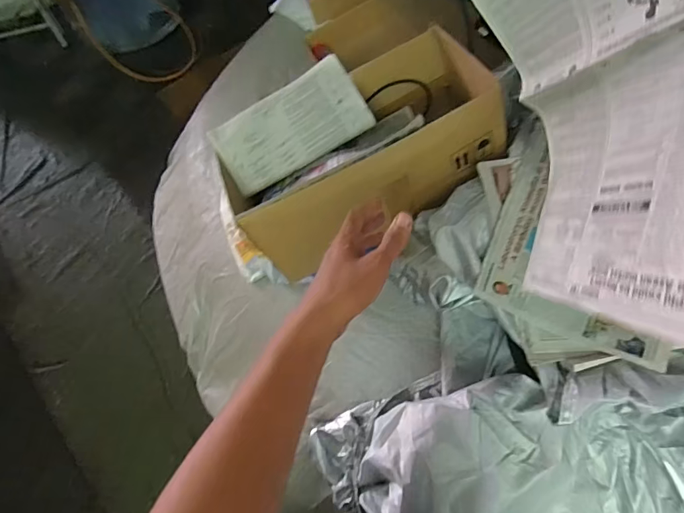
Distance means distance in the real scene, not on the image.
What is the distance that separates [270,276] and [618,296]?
0.653 metres

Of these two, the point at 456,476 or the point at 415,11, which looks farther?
the point at 415,11

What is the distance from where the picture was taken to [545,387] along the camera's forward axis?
2.113 ft

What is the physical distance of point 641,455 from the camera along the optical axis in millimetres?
713

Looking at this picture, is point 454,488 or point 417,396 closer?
point 454,488

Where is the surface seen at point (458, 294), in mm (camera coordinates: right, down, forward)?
(191, 62, 733)

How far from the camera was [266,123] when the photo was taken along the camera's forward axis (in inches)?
32.39

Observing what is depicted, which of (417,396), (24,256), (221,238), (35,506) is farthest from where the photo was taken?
(24,256)

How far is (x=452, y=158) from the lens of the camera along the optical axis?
72.8 cm

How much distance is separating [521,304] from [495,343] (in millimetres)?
151

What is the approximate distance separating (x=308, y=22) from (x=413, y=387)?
0.920 m

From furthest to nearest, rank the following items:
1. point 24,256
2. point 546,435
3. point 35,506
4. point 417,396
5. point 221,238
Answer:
point 24,256
point 35,506
point 221,238
point 417,396
point 546,435

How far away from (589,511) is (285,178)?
2.456 ft

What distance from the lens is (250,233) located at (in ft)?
2.347

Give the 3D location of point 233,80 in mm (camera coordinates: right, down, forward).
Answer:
(-287, -468, 1188)

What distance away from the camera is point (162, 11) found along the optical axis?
216.5 cm

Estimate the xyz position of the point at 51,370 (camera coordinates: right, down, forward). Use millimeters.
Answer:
(-983, 386, 1513)

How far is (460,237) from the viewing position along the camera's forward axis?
67.0 centimetres

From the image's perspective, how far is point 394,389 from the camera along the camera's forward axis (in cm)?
83.3

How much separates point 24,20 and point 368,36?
2.023 m

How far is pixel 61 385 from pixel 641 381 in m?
1.629

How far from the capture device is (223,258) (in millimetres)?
1029

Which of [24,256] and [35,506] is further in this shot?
[24,256]
